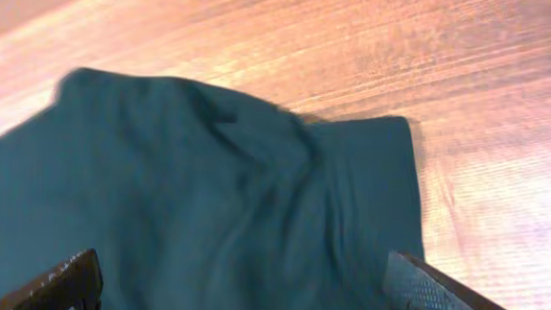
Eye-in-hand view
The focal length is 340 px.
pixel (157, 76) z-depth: 31.8 cm
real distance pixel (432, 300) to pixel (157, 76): 30.3 cm
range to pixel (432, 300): 7.7 cm
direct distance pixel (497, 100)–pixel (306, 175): 13.7 cm
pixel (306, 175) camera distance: 25.8 cm
